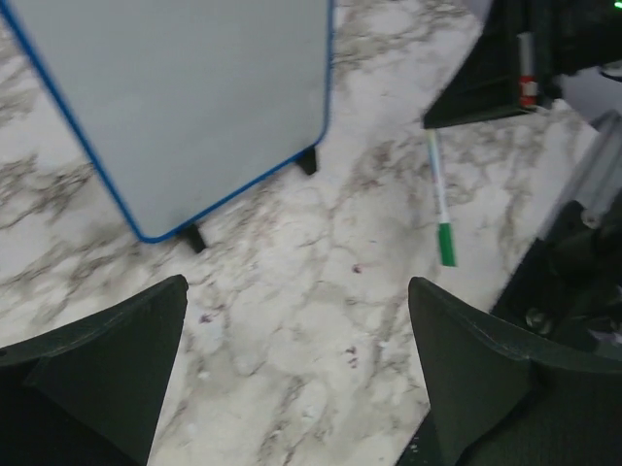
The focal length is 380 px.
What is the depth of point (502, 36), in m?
0.28
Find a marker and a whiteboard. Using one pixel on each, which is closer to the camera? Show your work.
Marker: pixel (445, 235), depth ≈ 34.3 cm
Whiteboard: pixel (189, 99), depth ≈ 25.6 cm
Comparison: 25.6 < 34.3
Closer to the camera: whiteboard
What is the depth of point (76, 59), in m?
0.19
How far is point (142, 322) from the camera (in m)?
0.11
